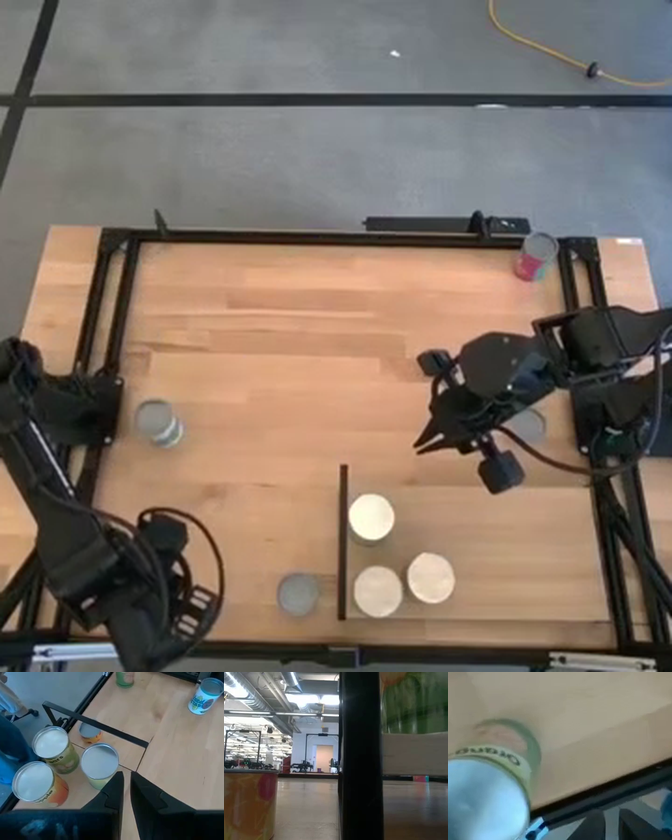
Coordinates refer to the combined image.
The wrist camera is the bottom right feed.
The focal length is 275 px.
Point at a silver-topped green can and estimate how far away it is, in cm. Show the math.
Pixel: (470, 804)
Opposite edges: (449, 755), (522, 836)
Apparent size = sqrt((522 - 449)^2 + (836 - 755)^2) = 109 px
Actual size ≈ 6.4 cm
Distance from the camera = focal length * actual size / apparent size = 275 * 6.4 / 109 = 16.1 cm
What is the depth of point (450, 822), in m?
0.159
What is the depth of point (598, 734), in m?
0.246
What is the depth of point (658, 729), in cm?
24.9
